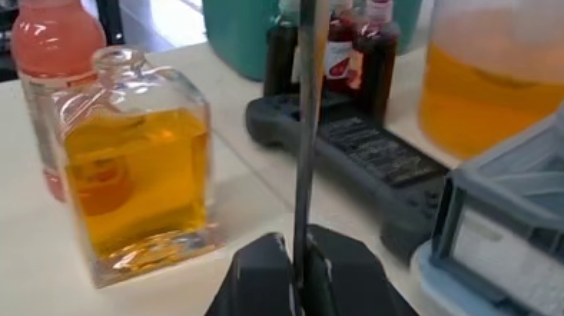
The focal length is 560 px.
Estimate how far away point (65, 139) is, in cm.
30.2
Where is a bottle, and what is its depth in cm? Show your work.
Pixel: (57, 37)
Endpoints: (16, 64), (105, 41)
Span in pixels = √((105 − 16)² + (64 − 41)²) = 92 px
True span ≈ 6.0 cm
Depth = focal length × true span / span in pixels = 560 × 6.0 / 92 = 36.5 cm
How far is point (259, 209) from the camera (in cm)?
42.3
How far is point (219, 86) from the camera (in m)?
0.582
